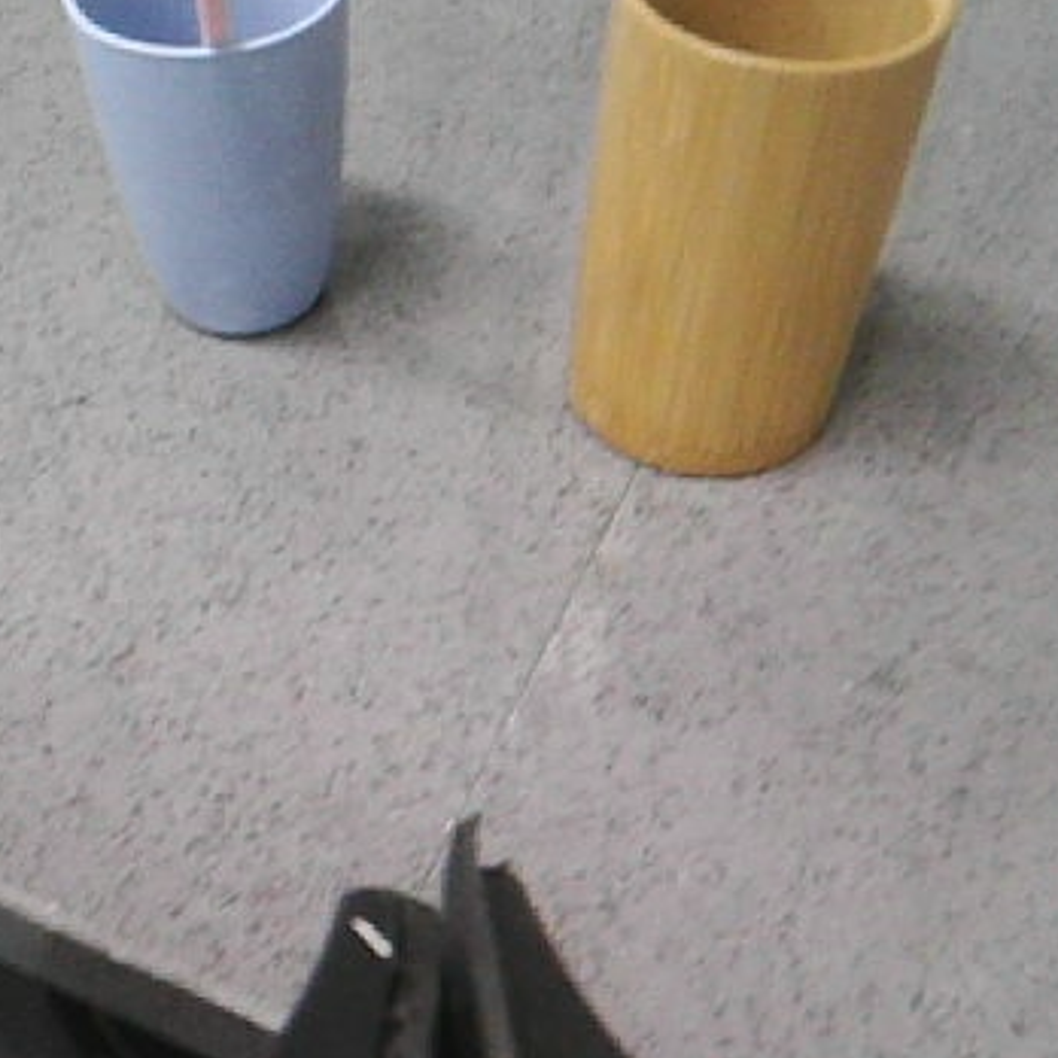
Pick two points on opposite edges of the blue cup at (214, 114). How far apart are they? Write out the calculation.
Actual size: about 7.0 cm
Opposite edges: (91, 111), (340, 119)
Apparent size = sqrt((340 - 91)^2 + (119 - 111)^2) = 249 px
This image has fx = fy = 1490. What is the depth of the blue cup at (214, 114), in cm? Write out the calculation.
Distance from the camera = focal length * actual size / apparent size = 1490 * 7.0 / 249 = 41.9 cm
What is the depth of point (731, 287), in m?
0.39
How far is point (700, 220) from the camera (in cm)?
37.5
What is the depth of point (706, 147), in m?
0.36
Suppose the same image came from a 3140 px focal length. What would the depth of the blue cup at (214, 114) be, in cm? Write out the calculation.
Distance from the camera = focal length * actual size / apparent size = 3140 * 7.0 / 249 = 88.3 cm
